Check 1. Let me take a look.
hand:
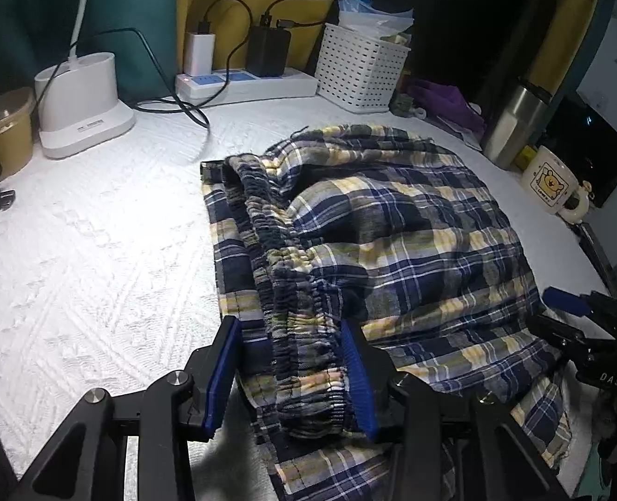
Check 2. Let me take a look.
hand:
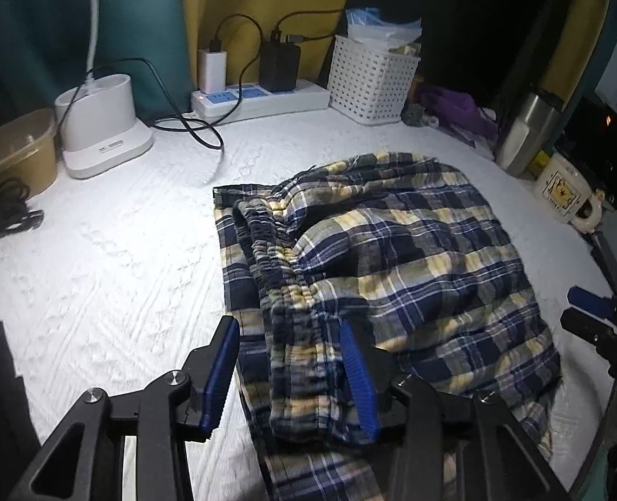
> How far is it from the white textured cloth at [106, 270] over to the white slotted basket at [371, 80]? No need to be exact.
The distance is about 36 cm.
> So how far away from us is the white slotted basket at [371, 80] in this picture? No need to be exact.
About 32 cm from the camera.
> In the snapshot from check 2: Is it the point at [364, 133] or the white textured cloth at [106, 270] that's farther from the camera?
The point at [364, 133], it's more distant.
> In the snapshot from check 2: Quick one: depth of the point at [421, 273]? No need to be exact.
Roughly 16 cm.
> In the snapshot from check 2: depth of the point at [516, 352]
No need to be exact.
15 cm.
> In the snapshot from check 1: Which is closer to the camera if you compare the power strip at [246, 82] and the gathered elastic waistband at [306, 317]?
The gathered elastic waistband is closer.
